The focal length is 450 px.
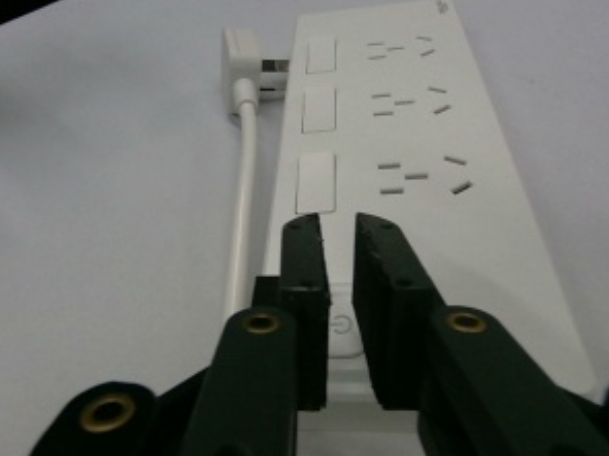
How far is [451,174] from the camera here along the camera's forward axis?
0.511 feet

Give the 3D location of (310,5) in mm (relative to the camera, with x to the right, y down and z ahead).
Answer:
(4, -158, 314)

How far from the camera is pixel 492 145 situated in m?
0.162

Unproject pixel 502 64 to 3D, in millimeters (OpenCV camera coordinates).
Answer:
(104, -86, 235)

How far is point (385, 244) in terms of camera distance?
0.283 ft

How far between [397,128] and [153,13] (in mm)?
263

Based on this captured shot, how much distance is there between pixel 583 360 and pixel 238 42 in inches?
7.64

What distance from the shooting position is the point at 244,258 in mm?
160

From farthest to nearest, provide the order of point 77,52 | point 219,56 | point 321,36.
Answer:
point 77,52
point 219,56
point 321,36

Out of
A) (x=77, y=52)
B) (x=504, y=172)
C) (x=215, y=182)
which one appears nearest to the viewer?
(x=504, y=172)

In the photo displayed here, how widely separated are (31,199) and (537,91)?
0.830 feet

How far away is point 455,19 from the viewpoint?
22.3cm

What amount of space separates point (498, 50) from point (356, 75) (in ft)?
0.316

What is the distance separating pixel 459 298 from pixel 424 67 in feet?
0.388

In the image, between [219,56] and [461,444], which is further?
[219,56]

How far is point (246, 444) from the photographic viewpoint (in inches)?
1.91

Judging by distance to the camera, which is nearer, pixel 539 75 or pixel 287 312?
pixel 287 312

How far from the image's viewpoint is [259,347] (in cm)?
6.4

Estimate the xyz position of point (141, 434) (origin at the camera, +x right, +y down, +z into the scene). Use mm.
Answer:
(-19, 24, 53)

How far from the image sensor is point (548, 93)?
215 mm

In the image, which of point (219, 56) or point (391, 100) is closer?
point (391, 100)

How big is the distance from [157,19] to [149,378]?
28.7 cm

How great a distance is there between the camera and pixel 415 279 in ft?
0.245
